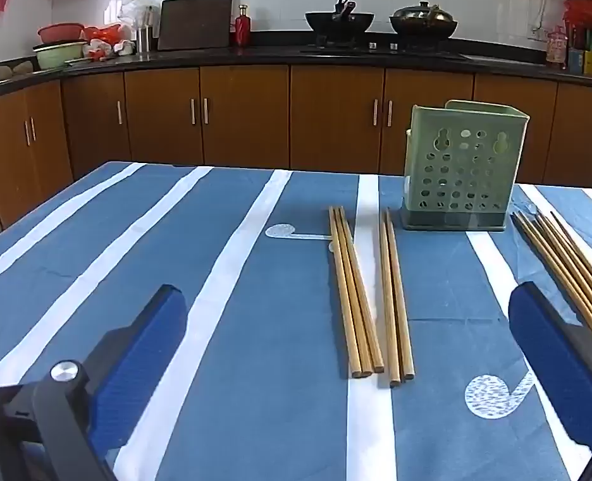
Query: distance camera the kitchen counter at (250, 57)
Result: About 1430mm.
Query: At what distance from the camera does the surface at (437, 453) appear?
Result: About 195mm.
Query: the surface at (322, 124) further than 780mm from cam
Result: Yes.
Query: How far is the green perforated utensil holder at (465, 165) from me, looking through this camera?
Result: About 392mm.
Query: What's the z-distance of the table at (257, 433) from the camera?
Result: About 216mm.
